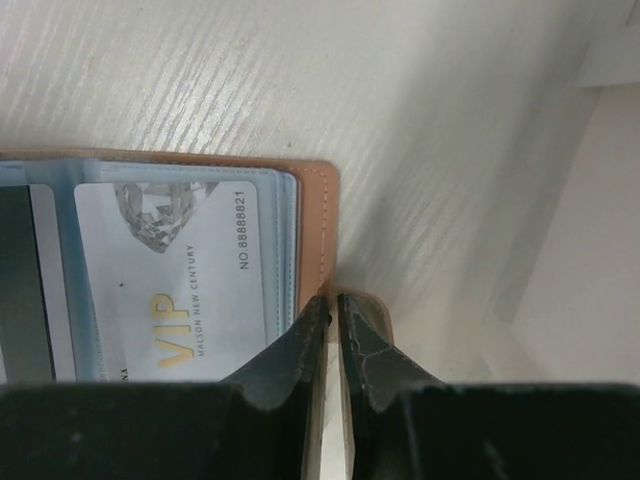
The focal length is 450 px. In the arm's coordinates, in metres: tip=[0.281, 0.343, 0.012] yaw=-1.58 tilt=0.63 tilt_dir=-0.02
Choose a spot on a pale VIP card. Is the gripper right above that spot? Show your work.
Pale VIP card: at (170, 231)
Spot straight below the gripper: (330, 298)
Offset right in the image ≈ -0.048 m
Offset up in the image ≈ 0.026 m
Image right, in the arm's axes = (cos(yaw), sin(yaw)) = (cos(-1.58), sin(-1.58)) = (-0.009, -1.000)
Image up, in the arm's axes = (-sin(yaw), cos(yaw)) = (1.000, -0.009)
Move = offset right · image right + offset up · image up = -0.048 · (-0.009, -1.000) + 0.026 · (1.000, -0.009) = (0.026, 0.048) m
Target = tip + move = (0.281, 0.343) + (0.026, 0.048) = (0.307, 0.391) m
Length of the move = √(0.026² + 0.048²) = 0.055 m
Lined up (within 0.02 m)? 0.055 ≥ 0.02, so no
